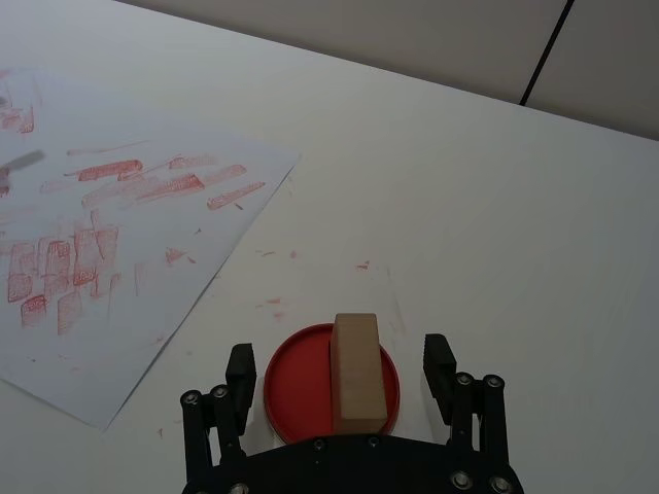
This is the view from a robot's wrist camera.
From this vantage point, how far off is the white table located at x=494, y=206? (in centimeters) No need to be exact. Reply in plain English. In this image, the depth of the white table located at x=494, y=206 is roughly 28 cm.
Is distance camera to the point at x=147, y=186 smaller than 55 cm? Yep.
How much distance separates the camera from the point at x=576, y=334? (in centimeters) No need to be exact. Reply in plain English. From the lens, the point at x=576, y=334 is about 23 cm away.
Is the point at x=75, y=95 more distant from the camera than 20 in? Nope.
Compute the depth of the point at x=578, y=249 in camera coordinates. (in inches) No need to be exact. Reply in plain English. Looking through the camera, the point at x=578, y=249 is about 10 in away.
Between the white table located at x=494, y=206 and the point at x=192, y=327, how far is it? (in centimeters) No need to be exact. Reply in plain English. Straight-line distance, the point at x=192, y=327 to the white table located at x=494, y=206: 21 cm.
